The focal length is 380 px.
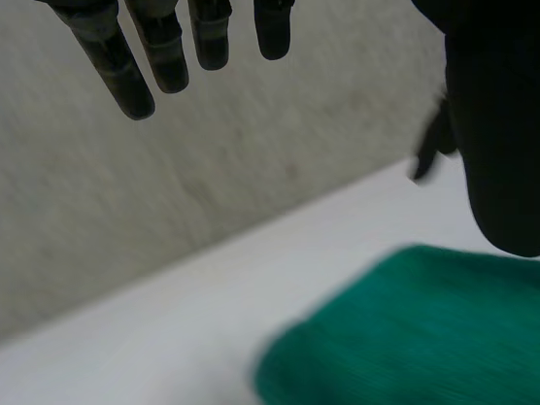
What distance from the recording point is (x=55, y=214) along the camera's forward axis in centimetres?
57.1

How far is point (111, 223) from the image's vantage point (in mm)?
600

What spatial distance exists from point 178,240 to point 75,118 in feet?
0.79

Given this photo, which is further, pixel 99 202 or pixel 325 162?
pixel 325 162

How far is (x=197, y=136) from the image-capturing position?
0.64 m

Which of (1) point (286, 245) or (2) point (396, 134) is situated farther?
(2) point (396, 134)

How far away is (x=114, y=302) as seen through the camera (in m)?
0.61

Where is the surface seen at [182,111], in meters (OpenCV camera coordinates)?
(-0.143, -0.149, 0.629)

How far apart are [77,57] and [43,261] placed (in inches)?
11.95

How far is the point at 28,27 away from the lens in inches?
21.42

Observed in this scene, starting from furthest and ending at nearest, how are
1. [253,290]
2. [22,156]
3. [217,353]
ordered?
1. [22,156]
2. [253,290]
3. [217,353]

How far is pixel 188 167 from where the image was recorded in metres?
0.64

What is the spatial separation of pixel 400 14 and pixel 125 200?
0.66 meters

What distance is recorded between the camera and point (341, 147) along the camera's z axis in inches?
29.44

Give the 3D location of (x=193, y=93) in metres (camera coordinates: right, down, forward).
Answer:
(-0.125, -0.180, 0.634)

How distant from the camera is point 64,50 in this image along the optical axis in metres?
0.56

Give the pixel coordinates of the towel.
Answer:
(440,354)

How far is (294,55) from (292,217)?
11.87 inches
